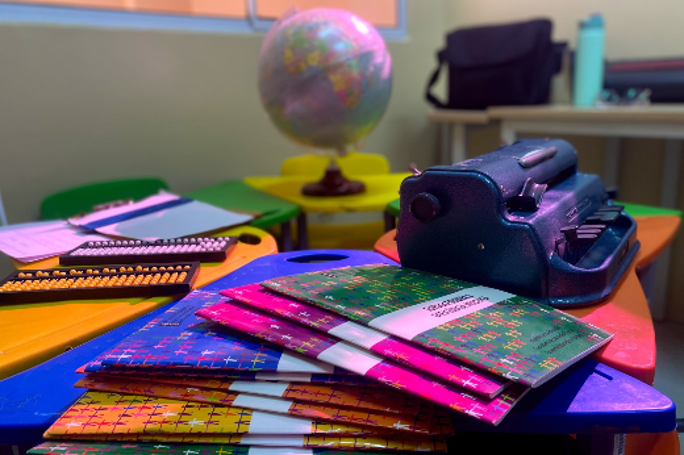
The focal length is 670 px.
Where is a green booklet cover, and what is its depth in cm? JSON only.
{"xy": [451, 318], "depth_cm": 61.5}
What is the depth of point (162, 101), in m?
1.765
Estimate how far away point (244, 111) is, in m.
1.929
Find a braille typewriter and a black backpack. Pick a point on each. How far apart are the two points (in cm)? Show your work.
Braille typewriter: pixel (517, 224), depth: about 68.2 cm
Black backpack: pixel (499, 66), depth: about 196.0 cm
Offset across the image: about 54.7 cm
Depth offset = 196.0 - 68.2 = 127.8 cm
Total distance = sqrt(offset across the image^2 + depth offset^2) = sqrt(54.7^2 + 127.8^2) = 139.0 cm
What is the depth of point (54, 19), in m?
1.583
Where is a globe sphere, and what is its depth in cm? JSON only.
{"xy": [324, 76], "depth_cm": 121.0}
